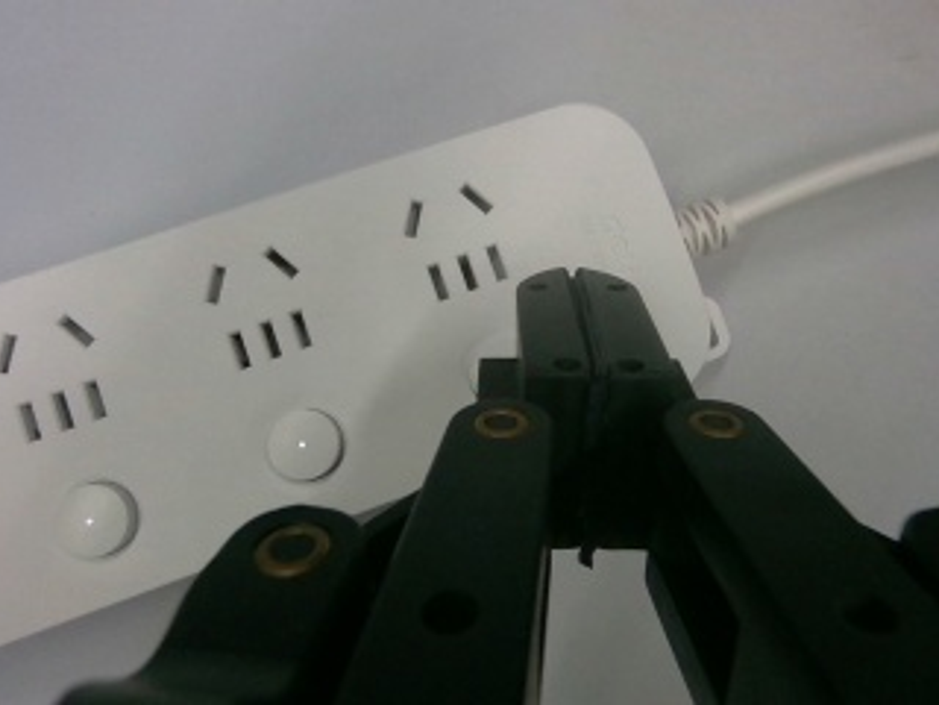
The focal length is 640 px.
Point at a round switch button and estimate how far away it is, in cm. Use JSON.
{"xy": [306, 436], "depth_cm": 12.7}
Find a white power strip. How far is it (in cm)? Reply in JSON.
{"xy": [215, 374], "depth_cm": 12.8}
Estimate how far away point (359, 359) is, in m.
0.130
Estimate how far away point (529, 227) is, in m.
0.135
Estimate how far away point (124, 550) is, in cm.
12.4
